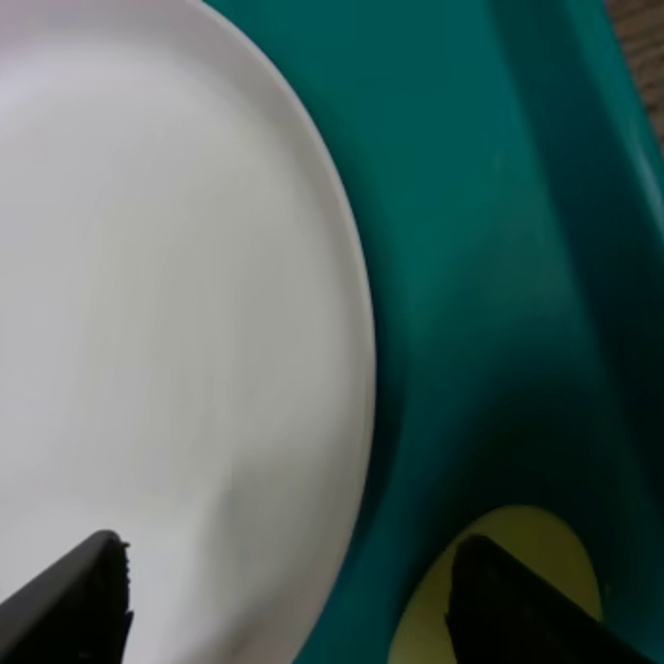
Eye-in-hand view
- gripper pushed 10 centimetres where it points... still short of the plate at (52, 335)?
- No.
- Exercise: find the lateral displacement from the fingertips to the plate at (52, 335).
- Left: 2.3 inches.
